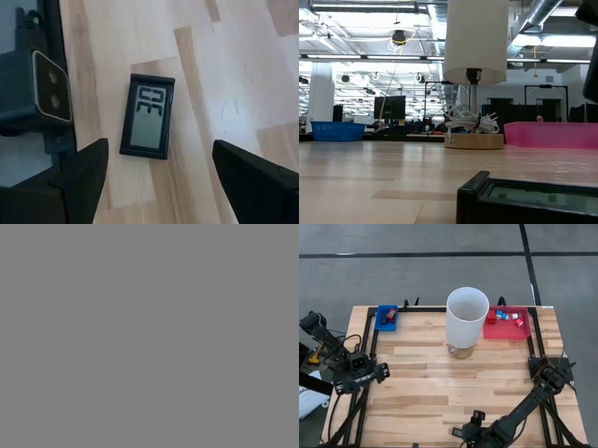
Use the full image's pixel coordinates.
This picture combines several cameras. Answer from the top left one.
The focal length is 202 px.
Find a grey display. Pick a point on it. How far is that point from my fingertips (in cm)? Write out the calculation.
Where the fingertips would meet: at (162, 147), depth ≈ 10.9 cm
Grey display: at (148, 116), depth ≈ 15.9 cm
Ahead = object depth − fingertip depth = 15.9 − 10.9 = 5.0 cm
Right of the fingertips ≈ -0.6 cm
Down from the fingertips ≈ -1.6 cm
Total distance = √(ahead² + right² + down²) = √(5.0² + (-0.6)² + (-1.6)²) = 5.3 cm
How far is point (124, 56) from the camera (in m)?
0.180
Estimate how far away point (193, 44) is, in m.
0.180
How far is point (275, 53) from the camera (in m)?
0.176
